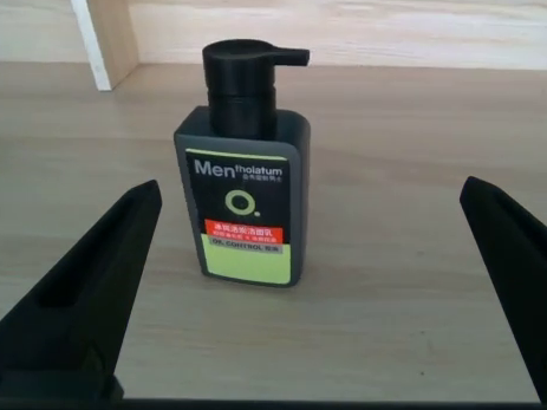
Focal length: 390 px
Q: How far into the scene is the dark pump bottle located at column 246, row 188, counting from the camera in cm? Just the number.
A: 20.4
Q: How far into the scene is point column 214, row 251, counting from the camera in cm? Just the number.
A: 23.6
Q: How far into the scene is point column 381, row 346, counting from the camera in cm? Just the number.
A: 21.0
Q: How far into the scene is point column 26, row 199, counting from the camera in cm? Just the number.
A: 32.3
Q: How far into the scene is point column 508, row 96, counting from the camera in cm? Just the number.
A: 45.1
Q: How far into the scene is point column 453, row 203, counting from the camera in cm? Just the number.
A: 29.9
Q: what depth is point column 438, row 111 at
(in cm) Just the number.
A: 42.2
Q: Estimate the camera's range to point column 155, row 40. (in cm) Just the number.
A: 54.9
